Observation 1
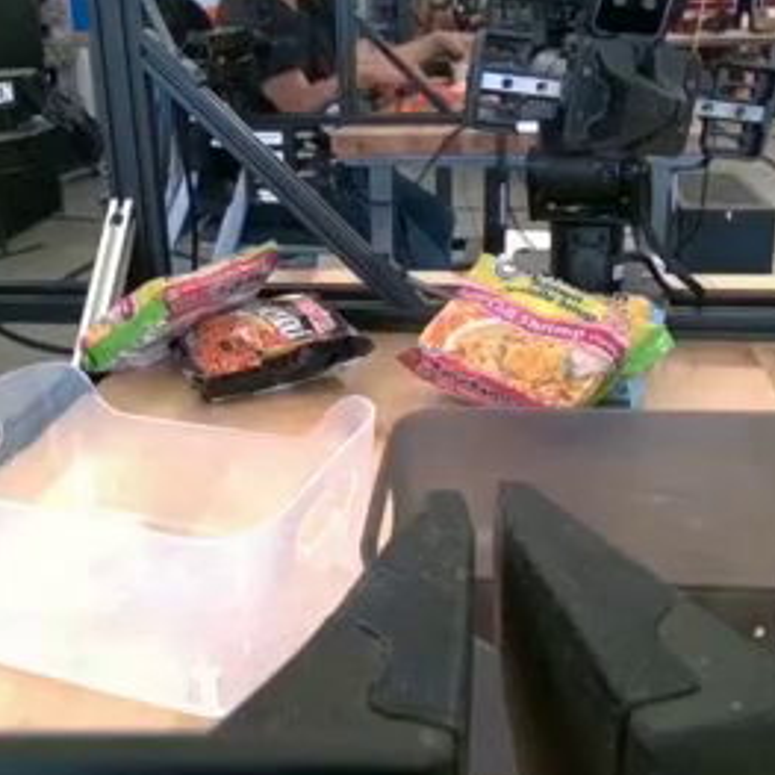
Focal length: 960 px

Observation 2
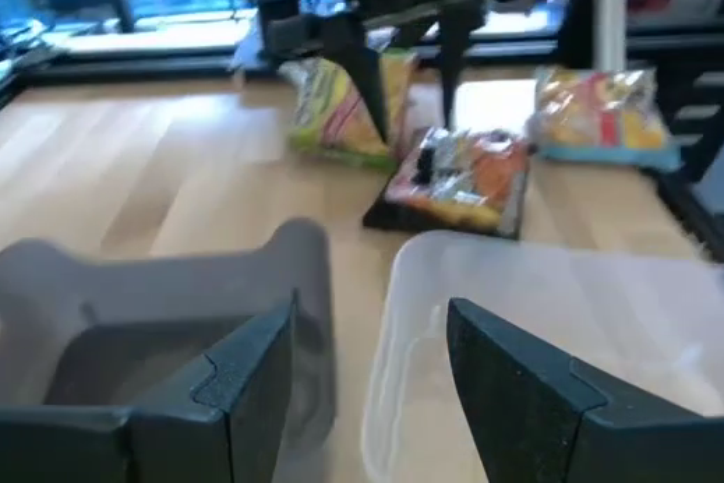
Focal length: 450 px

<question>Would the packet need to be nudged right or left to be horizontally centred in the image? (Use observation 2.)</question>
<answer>left</answer>
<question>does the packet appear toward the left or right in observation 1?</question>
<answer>left</answer>
